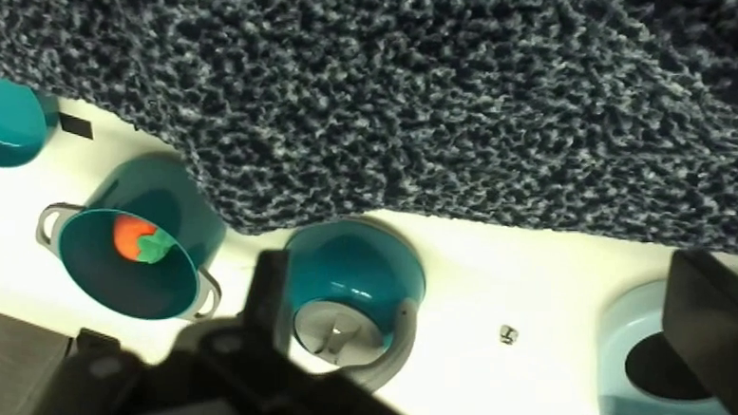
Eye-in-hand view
### camera to the grey cloth at pixel (x=394, y=49) distance pls
In centimeters, please.
35.6 cm.

### Checking: how far is the teal pot at pixel (x=129, y=268) from my camera right now? In centimeters, please.
57.2 cm.

### Given 40 cm, is pixel (x=115, y=232) nearer the camera than that? Answer yes or no.
No.

### Can you tell how far pixel (x=460, y=68) is from the camera? In centimeters, please.
34.7 cm.

